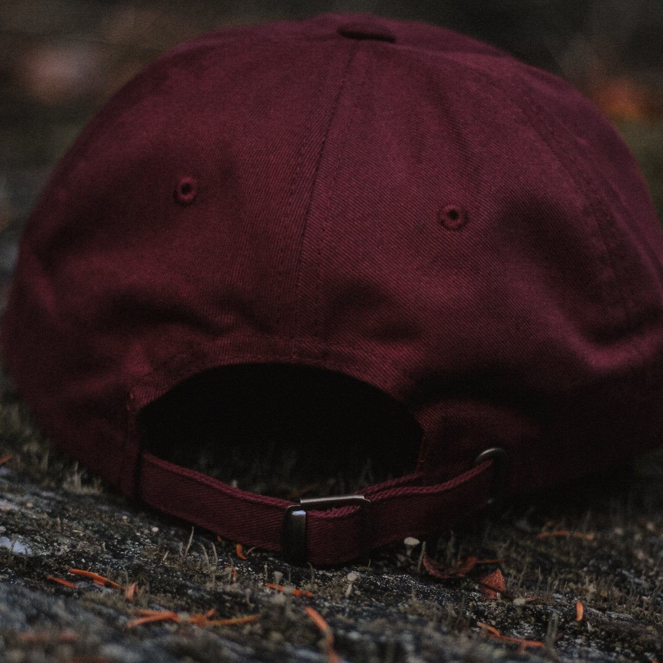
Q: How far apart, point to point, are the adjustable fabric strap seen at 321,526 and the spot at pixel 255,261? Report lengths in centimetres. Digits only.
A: 7.0
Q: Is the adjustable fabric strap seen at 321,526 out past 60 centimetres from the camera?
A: no
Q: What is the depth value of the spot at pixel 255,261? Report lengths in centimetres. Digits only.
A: 28.8
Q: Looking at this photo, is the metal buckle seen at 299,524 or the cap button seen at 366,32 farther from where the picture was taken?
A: cap button
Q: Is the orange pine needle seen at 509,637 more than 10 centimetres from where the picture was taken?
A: yes
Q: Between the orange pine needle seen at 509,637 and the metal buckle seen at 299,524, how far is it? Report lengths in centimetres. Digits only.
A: 5.8
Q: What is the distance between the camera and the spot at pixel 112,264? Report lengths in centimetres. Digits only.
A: 30.9
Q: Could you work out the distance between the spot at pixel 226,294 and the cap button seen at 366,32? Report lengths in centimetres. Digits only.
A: 9.3
